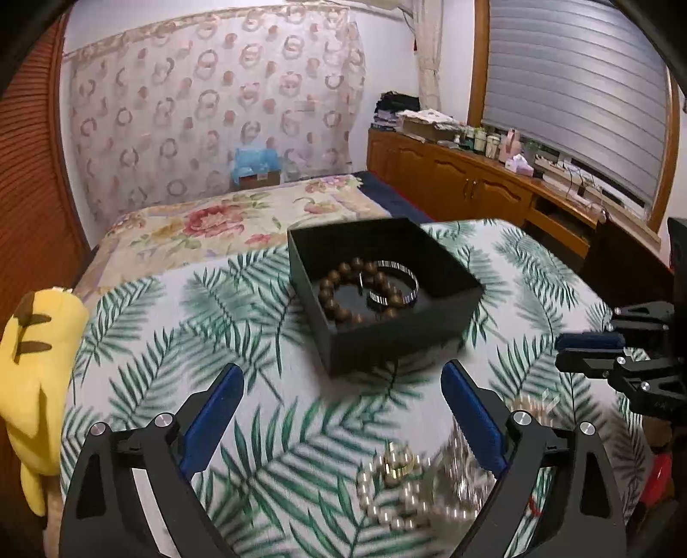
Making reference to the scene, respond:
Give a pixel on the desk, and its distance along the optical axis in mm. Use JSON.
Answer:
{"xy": [180, 344], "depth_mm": 196}

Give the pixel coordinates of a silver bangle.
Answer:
(396, 283)

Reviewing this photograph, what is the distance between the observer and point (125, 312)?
216 mm

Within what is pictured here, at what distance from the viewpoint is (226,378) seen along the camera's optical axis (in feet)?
0.32

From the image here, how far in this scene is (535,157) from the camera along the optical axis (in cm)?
118.1

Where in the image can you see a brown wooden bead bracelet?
(343, 296)

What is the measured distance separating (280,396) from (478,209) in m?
1.52

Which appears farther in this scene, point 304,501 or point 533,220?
point 533,220

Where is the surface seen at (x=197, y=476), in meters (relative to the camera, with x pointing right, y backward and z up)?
(-0.093, -0.119, -0.117)

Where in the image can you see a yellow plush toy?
[34,356]

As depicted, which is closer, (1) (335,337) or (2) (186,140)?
(1) (335,337)

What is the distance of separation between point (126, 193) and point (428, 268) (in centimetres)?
214.0

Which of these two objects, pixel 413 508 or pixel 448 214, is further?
pixel 448 214

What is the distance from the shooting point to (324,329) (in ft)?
0.52

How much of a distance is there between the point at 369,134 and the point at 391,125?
256 mm

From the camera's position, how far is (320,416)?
16.3cm

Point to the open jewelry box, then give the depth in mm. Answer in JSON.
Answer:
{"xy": [383, 326], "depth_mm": 160}

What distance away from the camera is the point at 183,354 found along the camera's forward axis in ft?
0.62

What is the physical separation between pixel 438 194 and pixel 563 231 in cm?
86.7

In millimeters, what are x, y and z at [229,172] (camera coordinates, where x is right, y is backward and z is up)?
(-859, -1718, 906)

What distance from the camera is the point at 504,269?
30.6 cm

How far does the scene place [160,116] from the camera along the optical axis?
1.18 meters
